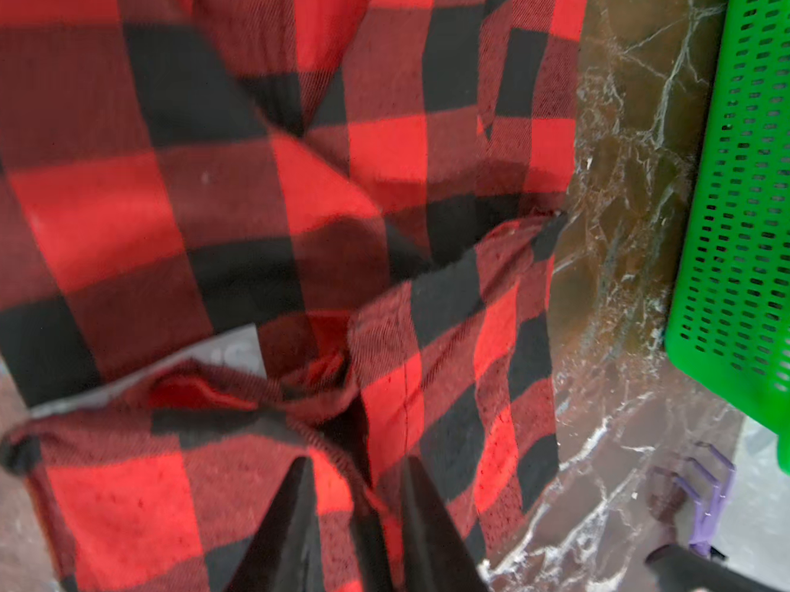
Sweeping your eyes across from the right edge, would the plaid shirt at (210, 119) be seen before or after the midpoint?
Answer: after
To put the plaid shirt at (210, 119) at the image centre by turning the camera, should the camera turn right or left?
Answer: left
